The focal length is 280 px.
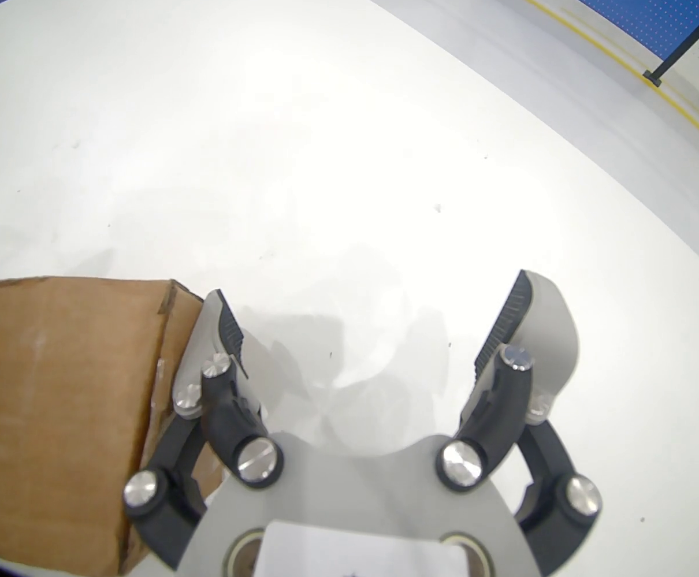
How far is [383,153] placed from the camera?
8.61 inches

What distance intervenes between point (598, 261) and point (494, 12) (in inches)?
99.54

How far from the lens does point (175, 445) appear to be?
0.071 meters

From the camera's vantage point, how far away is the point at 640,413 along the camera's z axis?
181mm

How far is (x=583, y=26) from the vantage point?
1839mm

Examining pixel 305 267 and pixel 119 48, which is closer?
pixel 305 267

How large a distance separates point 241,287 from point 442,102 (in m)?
0.250

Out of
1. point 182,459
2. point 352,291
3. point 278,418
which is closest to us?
point 182,459

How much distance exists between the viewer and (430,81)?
0.258 meters

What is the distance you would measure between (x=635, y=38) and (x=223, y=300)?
125.91 inches

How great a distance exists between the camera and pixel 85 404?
2.77 inches

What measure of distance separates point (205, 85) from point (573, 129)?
1902 millimetres

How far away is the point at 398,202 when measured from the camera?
0.206m

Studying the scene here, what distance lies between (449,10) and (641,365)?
7.746 ft

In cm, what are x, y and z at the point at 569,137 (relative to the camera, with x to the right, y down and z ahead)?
(116.3, -79.7, 134.7)

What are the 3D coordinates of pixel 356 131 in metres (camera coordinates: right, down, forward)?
(0.007, -0.132, 0.222)

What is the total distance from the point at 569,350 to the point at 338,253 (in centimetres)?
13.6

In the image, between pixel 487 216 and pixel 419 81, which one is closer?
pixel 487 216

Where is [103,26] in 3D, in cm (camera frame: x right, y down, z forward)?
(-23.8, -25.0, 22.1)

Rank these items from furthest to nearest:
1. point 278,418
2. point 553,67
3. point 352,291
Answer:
point 553,67, point 352,291, point 278,418

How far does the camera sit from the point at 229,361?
83 millimetres

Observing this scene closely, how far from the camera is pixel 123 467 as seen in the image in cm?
6.9

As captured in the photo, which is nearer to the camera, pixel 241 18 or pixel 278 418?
pixel 278 418
